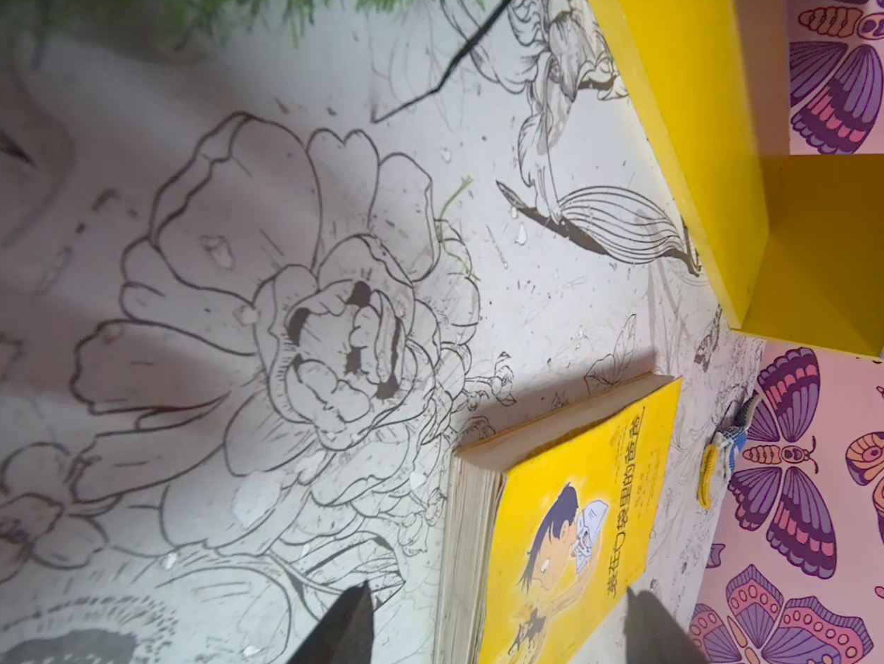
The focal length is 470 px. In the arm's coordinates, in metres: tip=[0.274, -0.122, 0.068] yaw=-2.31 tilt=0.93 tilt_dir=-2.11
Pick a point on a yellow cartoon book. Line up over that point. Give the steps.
Yellow cartoon book: at (554, 490)
Spot straight below the gripper: (314, 504)
Error right in the image ≈ 0.095 m
Error up in the image ≈ -0.037 m (measured parallel to the ground, though from here the point appears above the landing spot)
Image right, in the arm's axes = (cos(yaw), sin(yaw)) = (cos(-2.31), sin(-2.31)) = (-0.674, -0.739)
Image up, in the arm's axes = (-sin(yaw), cos(yaw)) = (0.739, -0.674)
Move = error right × image right + error up × image up = 0.095 × (-0.674, -0.739) + (-0.037) × (0.739, -0.674) = (-0.091, -0.045) m
New position = tip + move = (0.274, -0.122) + (-0.091, -0.045) = (0.183, -0.167) m
Length of the move = √((-0.091)² + (-0.045)²) = 0.102 m
Lined up before moving (within 0.02 m)? 0.102 ≥ 0.02, so no
